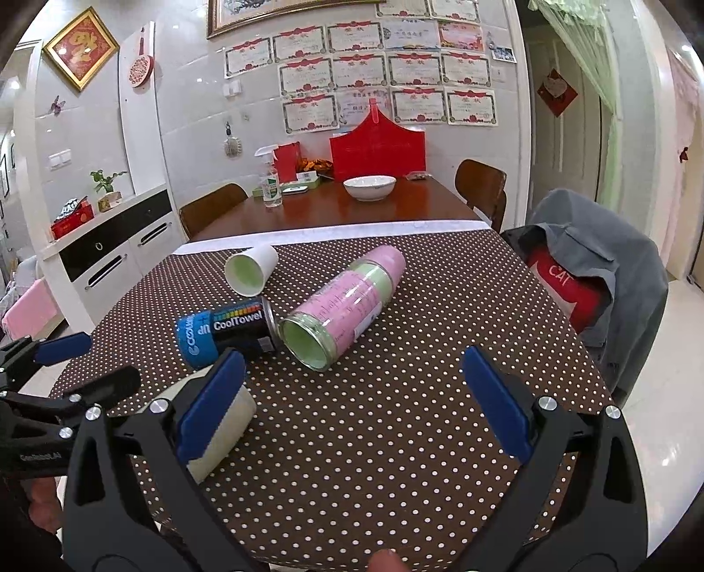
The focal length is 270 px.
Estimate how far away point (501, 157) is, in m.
1.221
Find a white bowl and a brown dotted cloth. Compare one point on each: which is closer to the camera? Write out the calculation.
White bowl: pixel (372, 187), depth ≈ 78.4 cm
Brown dotted cloth: pixel (360, 457), depth ≈ 18.7 cm
Comparison: 18.7 < 78.4
Answer: brown dotted cloth
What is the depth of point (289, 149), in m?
1.162
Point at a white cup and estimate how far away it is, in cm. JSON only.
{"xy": [247, 271], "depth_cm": 41.7}
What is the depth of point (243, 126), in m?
1.221
